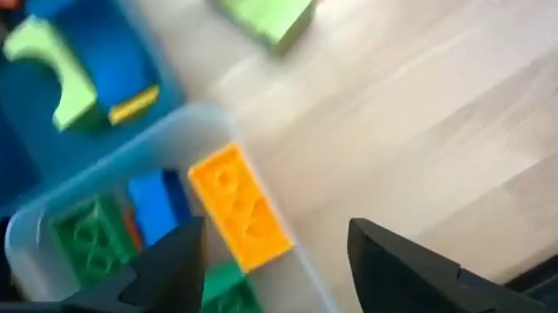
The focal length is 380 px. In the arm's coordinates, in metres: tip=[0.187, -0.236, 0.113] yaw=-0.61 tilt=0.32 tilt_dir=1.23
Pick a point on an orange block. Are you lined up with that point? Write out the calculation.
Orange block: pixel (241, 207)
Where the gripper would land: (268, 196)
Error right in the image ≈ -0.014 m
Error up in the image ≈ -0.006 m
Image right, in the arm's axes = (cos(yaw), sin(yaw)) = (cos(-0.61), sin(-0.61)) = (0.820, -0.573)
Image up, in the arm's axes = (-sin(yaw), cos(yaw)) = (0.573, 0.820)
Move = error right * image right + error up * image up = -0.014 * (0.820, -0.573) + (-0.006) * (0.573, 0.820) = (-0.015, 0.003) m
Target = tip + move = (0.187, -0.236) + (-0.015, 0.003) = (0.172, -0.233) m
Distance to move = sqrt((-0.015)^2 + 0.003^2) = 0.015 m
Lined up (within 0.02 m)? 0.015 < 0.02, so yes
